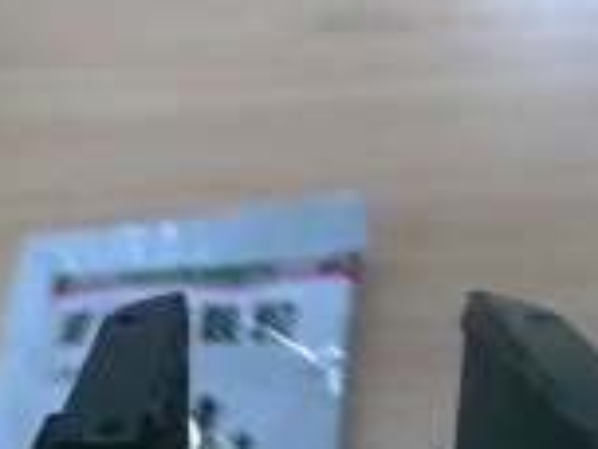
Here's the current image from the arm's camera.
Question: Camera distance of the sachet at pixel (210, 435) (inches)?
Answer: It's roughly 5.0 in from the lens.

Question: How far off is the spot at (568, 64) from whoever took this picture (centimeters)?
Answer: Looks like 17.4 cm.

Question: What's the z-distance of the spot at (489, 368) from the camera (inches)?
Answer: The spot at (489, 368) sits about 3.6 in away.

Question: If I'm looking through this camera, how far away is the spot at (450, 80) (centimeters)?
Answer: Around 17.8 cm.

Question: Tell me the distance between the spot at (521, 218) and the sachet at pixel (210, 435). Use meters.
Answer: Looks like 0.067 m.

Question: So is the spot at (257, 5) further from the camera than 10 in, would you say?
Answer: nope

